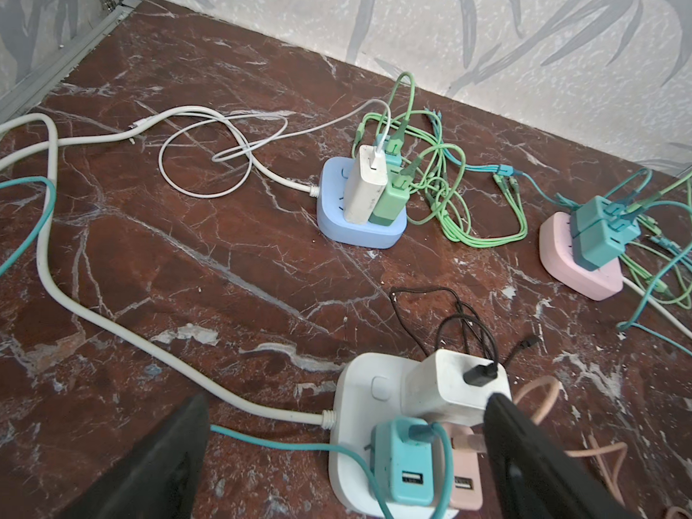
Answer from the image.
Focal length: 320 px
1. Is it correct to say that the teal plug located at x=400, y=438 sits nearer to the camera than the white charger located at x=368, y=179?
Yes
2. If a ripple spread out evenly in all directions from the camera, which object would it pass second, the teal plug located at x=400, y=438 or the white charger located at x=368, y=179?
The white charger
